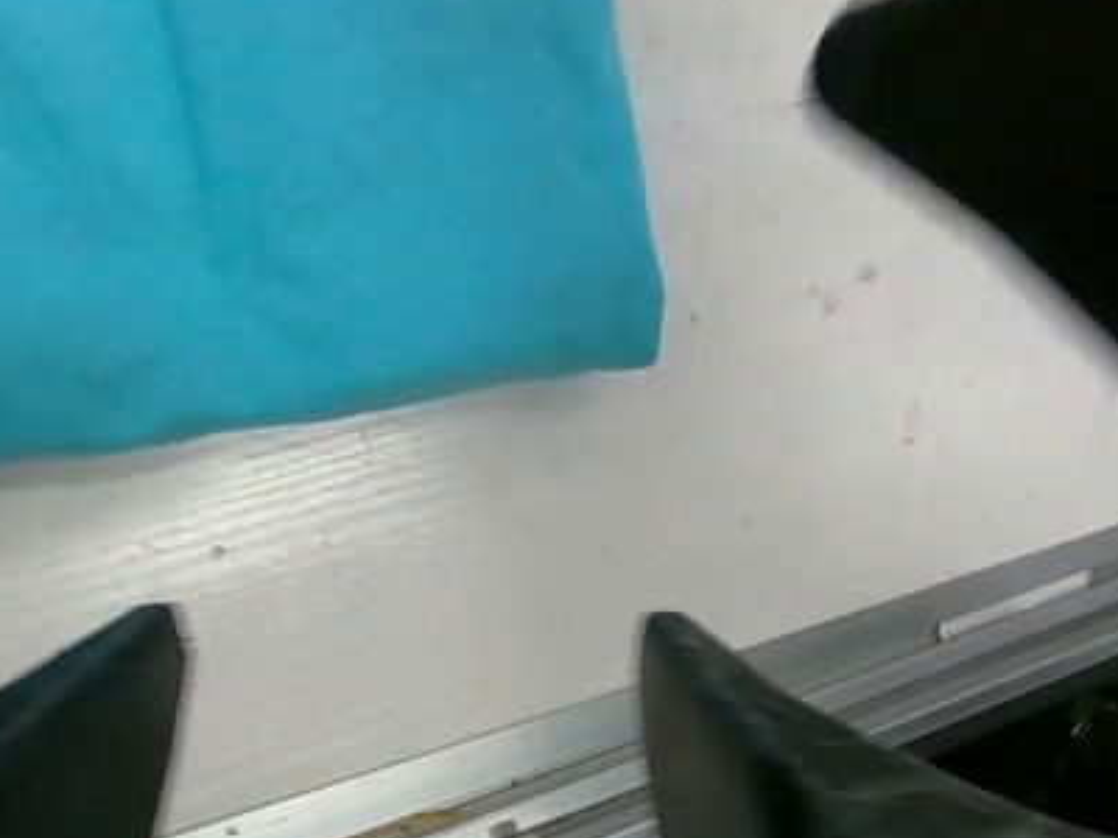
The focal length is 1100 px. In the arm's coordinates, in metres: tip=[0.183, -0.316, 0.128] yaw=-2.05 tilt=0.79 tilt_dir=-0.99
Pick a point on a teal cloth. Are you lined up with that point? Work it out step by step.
Teal cloth: at (177, 135)
Going straight down, the gripper lands at: (203, 482)
Offset right in the image ≈ -0.004 m
Offset up in the image ≈ 0.076 m
Image right, in the arm's axes = (cos(yaw), sin(yaw)) = (cos(-2.05), sin(-2.05)) = (-0.461, -0.887)
Image up, in the arm's axes = (-sin(yaw), cos(yaw)) = (0.887, -0.461)
Move = offset right × image right + offset up × image up = -0.004 × (-0.461, -0.887) + 0.076 × (0.887, -0.461) = (0.069, -0.031) m
Goal = tip + move = (0.183, -0.316) + (0.069, -0.031) = (0.252, -0.347) m
Distance to move = √(0.069² + (-0.031)²) = 0.076 m
Lined up (within 0.02 m)? 0.076 ≥ 0.02, so no
